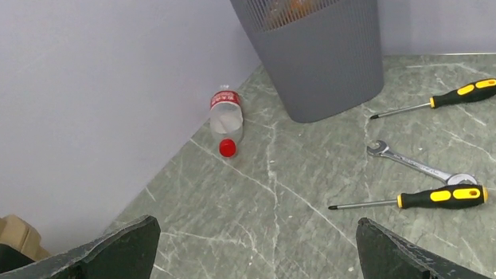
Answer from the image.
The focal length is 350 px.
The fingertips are 11.4 inches off the tabletop.
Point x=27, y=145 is 8.1 inches above the tabletop.
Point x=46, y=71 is 10.8 inches above the tabletop.
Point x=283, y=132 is 0.0 inches above the tabletop.
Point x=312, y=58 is 5.0 inches above the tabletop.
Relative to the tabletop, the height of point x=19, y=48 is 12.6 inches.
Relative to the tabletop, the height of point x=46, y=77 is 10.5 inches.
